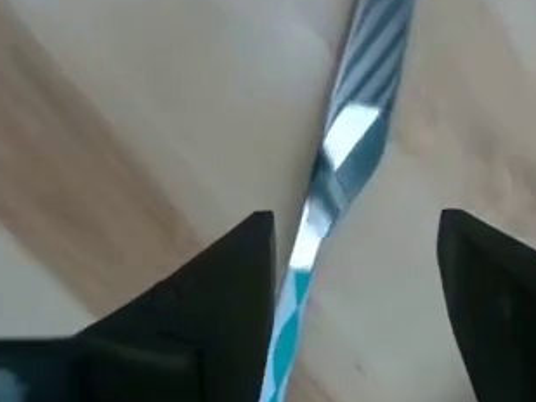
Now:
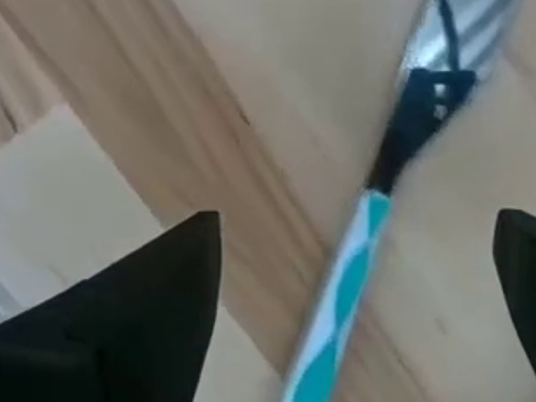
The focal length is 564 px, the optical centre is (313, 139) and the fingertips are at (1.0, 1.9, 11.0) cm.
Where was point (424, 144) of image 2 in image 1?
[339, 215]
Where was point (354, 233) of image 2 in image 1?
[284, 302]
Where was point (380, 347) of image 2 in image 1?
[311, 393]
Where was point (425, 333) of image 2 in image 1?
[347, 376]
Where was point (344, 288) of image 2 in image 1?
[280, 352]
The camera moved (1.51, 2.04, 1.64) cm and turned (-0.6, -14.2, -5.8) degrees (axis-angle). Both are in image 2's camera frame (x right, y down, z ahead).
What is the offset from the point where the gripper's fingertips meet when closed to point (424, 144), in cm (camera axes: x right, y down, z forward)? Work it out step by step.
Same point in image 1: (339, 215)
Lens distortion: small
Without the rotation = (339, 215) rotated by (0.6, 14.2, 5.8) degrees = (475, 222)
Parallax in y = 222 - 144 = 78 px
Pixels from centre = 222 - 139 = 83 px
Depth = (focal length × move down - pixels from centre × move ahead) / parallax = (564 × 2.04 - 83 × 1.64) / 78 = (1150.56 - 136.12) / 78 = 1014.44 / 78 = 13.0 cm
Right of the camera = (x - centre x) × depth / focal length = (424 - 313) × 13.0 / 564 = 2.6 cm
Down from the camera = (y - centre y) × depth / focal length = (144 - 139) × 13.0 / 564 = 0.1 cm
From the fingertips = (right, down, depth) - fingertips = (2.6, 0.1, 13.0) - (1.0, 1.9, 11.0) = (1.6, -1.8, 2.0) cm
Would the fingertips close on that exact spot? no
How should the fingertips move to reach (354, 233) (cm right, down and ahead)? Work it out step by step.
Same point in image 1: (284, 302)
Lens distortion: small
Without the rotation = (284, 302) rotated by (0.6, 14.2, 5.8) degrees = (408, 301)
Parallax in y = 301 - 233 = 68 px
Pixels from centre = 301 - 139 = 162 px
Depth = (focal length × move down - pixels from centre × move ahead) / parallax = (564 × 2.04 - 162 × 1.64) / 68 = (1150.56 - 265.68) / 68 = 884.88 / 68 = 13.0 cm
Right of the camera = (x - centre x) × depth / focal length = (354 - 313) × 13.0 / 564 = 0.9 cm
Down from the camera = (y - centre y) × depth / focal length = (233 - 139) × 13.0 / 564 = 2.2 cm
From the fingertips = (right, down, depth) - fingertips = (0.9, 2.2, 13.0) - (1.0, 1.9, 11.0) = (-0.1, 0.3, 2.0) cm
Would the fingertips close on that exact spot? no
